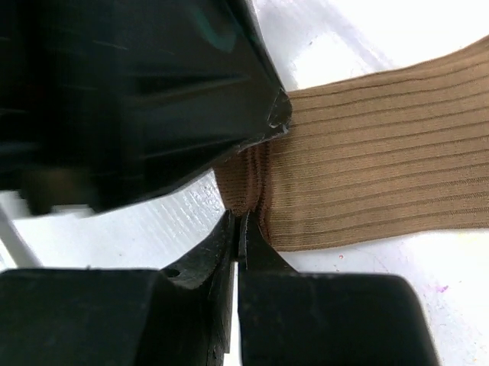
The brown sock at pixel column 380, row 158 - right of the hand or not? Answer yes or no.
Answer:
yes
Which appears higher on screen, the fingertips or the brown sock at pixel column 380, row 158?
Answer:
the brown sock at pixel column 380, row 158
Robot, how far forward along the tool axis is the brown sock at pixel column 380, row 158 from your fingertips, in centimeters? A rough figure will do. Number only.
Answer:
2
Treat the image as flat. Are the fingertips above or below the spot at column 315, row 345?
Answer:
above
